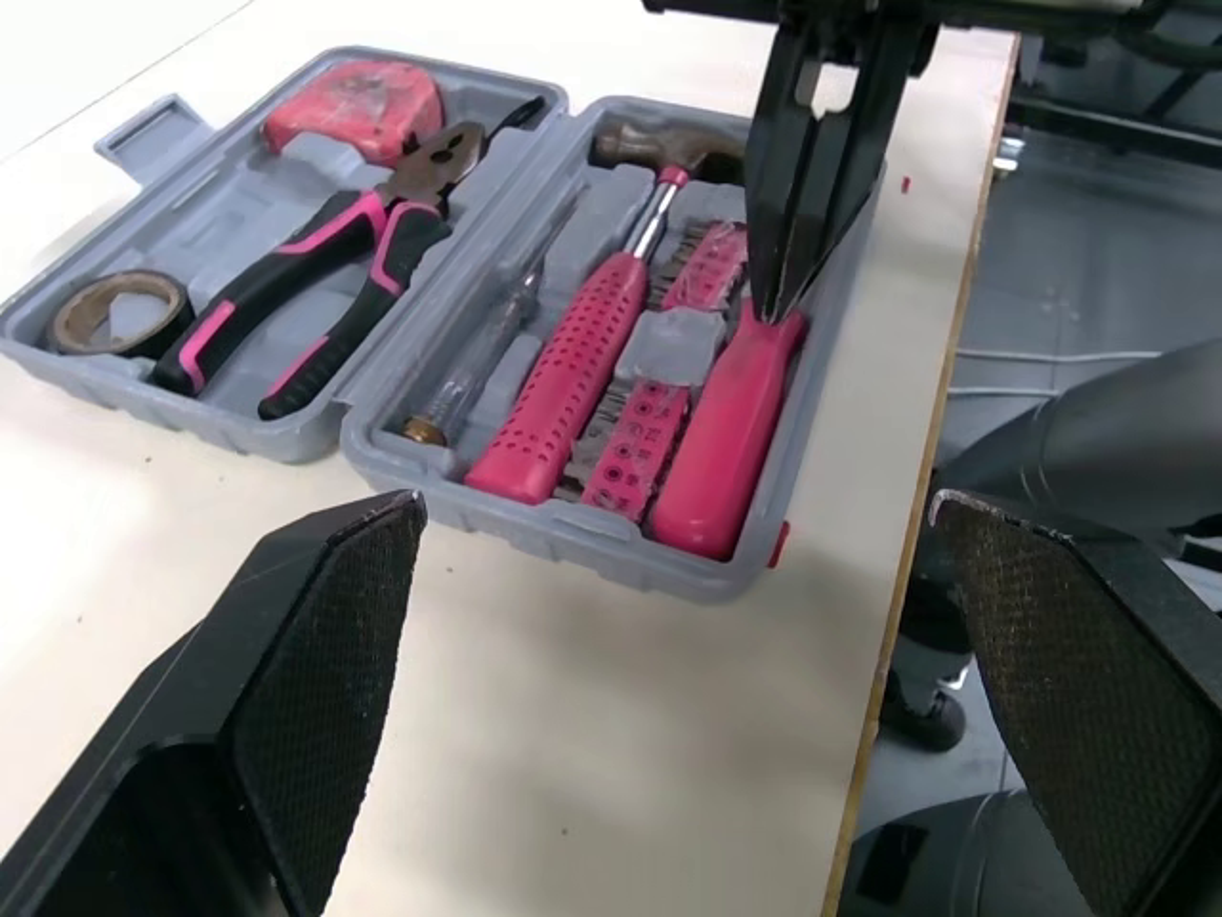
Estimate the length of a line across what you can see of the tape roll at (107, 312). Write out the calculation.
True size ≈ 4.3 cm
Opposite edges: (59, 310), (192, 316)
Size in the image = √((192 - 59)² + (316 - 310)²) = 133 px
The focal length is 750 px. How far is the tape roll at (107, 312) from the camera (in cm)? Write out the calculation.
Depth = focal length × true size / size in the image = 750 × 4.3 / 133 = 24.2 cm
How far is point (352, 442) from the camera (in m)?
0.20
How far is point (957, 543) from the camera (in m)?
0.10
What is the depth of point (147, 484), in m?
0.21
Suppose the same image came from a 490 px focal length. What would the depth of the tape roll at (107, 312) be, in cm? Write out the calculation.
Depth = focal length × true size / size in the image = 490 × 4.3 / 133 = 15.8 cm
